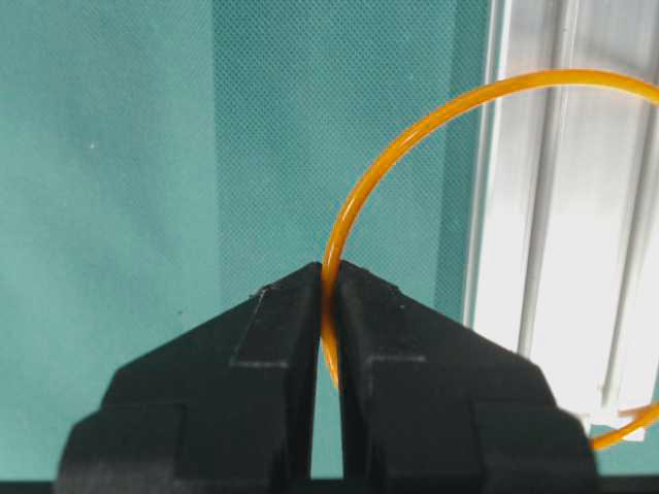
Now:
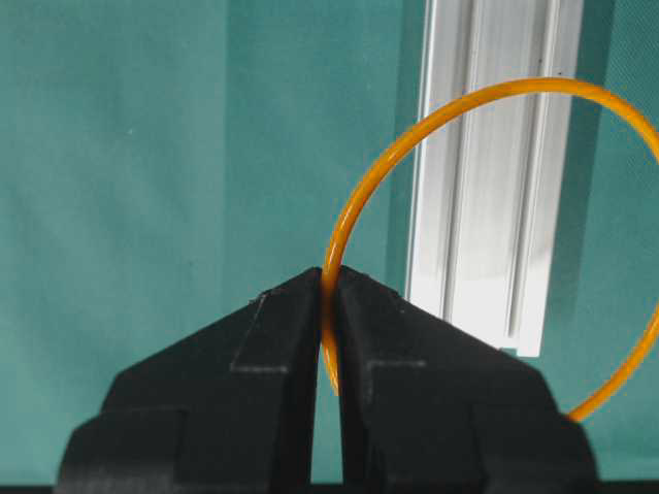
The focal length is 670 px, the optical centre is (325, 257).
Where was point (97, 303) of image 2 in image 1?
[89, 386]
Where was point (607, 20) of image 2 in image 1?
out of view
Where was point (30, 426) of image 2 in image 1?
out of view
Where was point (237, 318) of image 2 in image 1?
on the gripper
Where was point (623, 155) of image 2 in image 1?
out of view
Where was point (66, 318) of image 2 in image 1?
[52, 403]
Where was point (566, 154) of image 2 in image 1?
out of view
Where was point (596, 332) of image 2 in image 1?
out of view
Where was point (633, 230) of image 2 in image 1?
out of view
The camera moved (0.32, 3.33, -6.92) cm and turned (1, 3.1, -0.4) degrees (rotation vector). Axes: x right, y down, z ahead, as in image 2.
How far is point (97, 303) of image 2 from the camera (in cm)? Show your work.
Same point in image 1: (89, 386)
Lens distortion: small
With the camera's turn undone = (89, 386) rotated by (-1, -3.1, 0.4) degrees = (46, 399)
Shift in y = 399 - 303 = 96 px
Pixels from centre = 399 - 257 = 142 px
Depth = (focal length * move down - pixels from centre * move ahead) / shift = (670 * 3.33 - 142 * (-6.92)) / 96 = (2231.1 - (-982.64)) / 96 = 3213.74 / 96 = 33.5 cm
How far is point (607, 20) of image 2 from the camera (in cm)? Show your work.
Same point in image 1: out of view, so can't triangulate
Depth ~ 28.3 cm
